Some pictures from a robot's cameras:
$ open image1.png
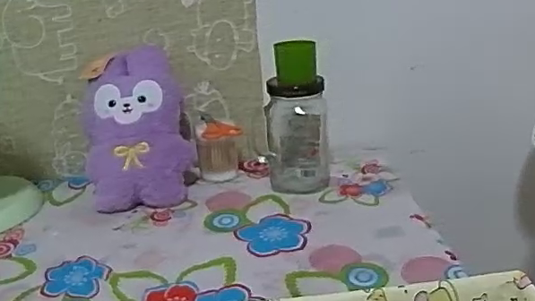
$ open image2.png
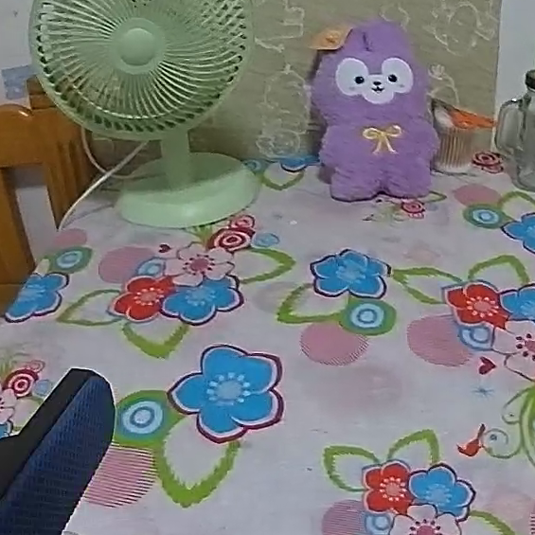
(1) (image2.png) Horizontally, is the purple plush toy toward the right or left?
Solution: Right.
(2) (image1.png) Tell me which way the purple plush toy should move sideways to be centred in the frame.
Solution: Right.
